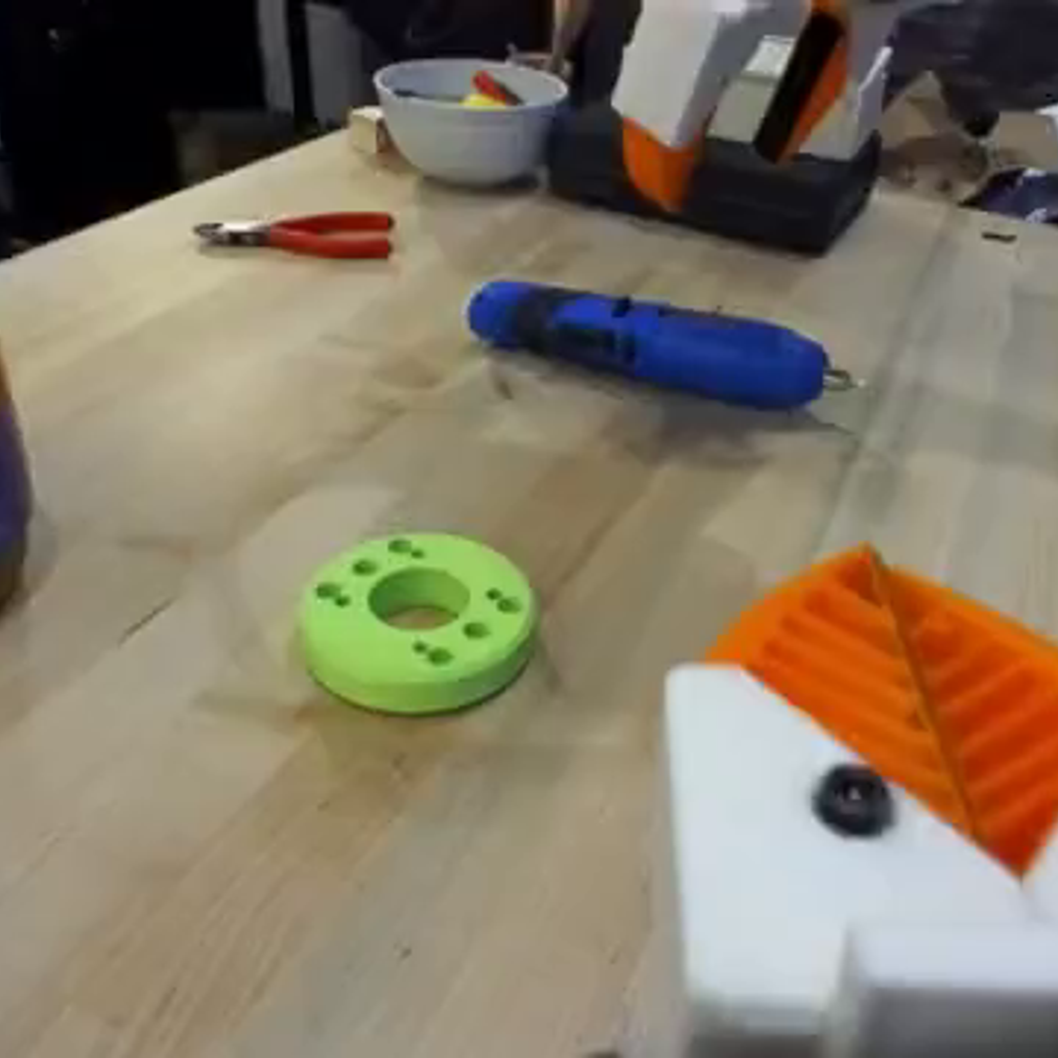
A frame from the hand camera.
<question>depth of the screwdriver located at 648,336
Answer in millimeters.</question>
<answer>It's roughly 582 mm from the lens.</answer>
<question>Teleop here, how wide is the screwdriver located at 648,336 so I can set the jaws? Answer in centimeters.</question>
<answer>Something like 4.3 cm.</answer>
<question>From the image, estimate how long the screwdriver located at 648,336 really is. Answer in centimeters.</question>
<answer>close to 20.8 cm</answer>
